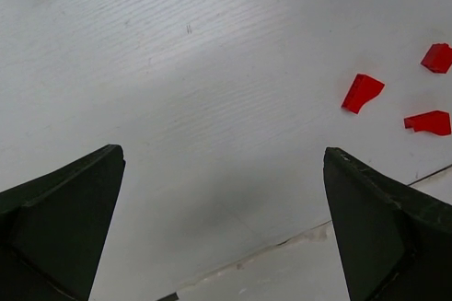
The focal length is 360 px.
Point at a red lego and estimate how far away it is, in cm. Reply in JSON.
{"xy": [434, 121], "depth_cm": 30.1}
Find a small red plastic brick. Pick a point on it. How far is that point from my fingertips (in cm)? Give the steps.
Where the fingertips would meet: at (221, 154), depth ≈ 14.9 cm
Small red plastic brick: at (366, 87), depth ≈ 29.2 cm
Forward = object depth - fingertip depth = 29.2 - 14.9 = 14.3 cm
Right of the fingertips ≈ 11.2 cm
Down from the fingertips ≈ -3.8 cm
Total distance = √(forward² + right² + down²) = √(14.3² + 11.2² + (-3.8)²) = 18.6 cm
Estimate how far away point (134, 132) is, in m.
0.297
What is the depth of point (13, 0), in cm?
27.3
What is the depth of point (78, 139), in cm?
29.4
